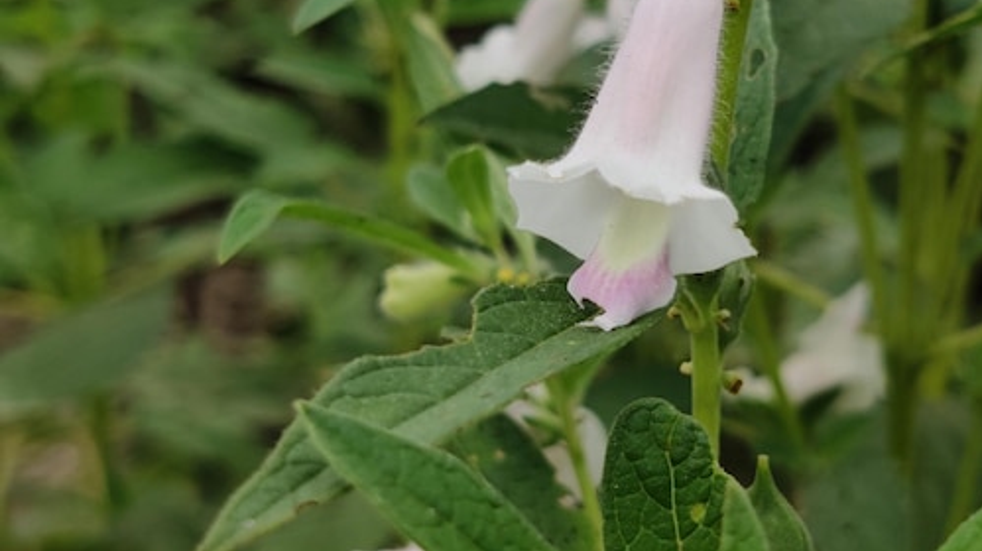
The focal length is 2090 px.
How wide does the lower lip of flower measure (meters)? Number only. 0.007
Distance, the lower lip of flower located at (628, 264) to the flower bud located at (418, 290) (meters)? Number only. 0.050
